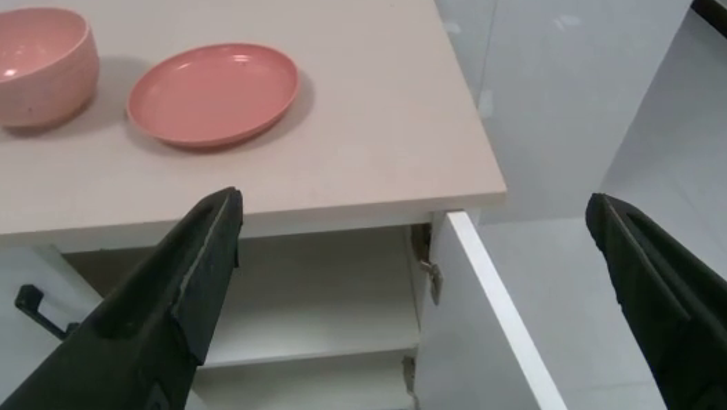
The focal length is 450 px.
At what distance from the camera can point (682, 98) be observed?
1680mm

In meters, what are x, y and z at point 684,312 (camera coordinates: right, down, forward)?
(0.061, 0.020, 0.081)

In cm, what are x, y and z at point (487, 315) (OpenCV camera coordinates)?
(10.5, 9.3, 37.3)

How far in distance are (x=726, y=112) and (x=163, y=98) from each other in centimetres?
196.8

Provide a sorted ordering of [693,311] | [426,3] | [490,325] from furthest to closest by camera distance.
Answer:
1. [426,3]
2. [490,325]
3. [693,311]

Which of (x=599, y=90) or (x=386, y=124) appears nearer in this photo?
(x=386, y=124)

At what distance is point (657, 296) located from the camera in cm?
8.8

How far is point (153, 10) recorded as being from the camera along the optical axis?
0.630 m

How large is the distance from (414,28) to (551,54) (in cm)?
54.4

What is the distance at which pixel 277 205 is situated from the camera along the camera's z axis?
39.5 cm

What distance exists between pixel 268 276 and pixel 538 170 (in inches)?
34.03

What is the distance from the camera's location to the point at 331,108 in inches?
19.00

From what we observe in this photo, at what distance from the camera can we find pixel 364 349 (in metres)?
0.700

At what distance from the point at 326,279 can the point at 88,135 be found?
43.1 cm

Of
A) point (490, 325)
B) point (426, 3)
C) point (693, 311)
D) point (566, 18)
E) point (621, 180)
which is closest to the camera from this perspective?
point (693, 311)

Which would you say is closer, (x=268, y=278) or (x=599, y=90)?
(x=268, y=278)

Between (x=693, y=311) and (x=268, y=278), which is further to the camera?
(x=268, y=278)

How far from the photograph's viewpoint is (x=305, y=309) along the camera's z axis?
0.742 m

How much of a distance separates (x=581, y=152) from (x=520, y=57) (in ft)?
1.331

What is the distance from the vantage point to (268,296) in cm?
76.1

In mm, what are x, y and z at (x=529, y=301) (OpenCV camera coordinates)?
(452, 263, 1197)

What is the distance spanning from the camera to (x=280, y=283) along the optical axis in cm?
77.5

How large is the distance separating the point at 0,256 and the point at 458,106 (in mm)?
468
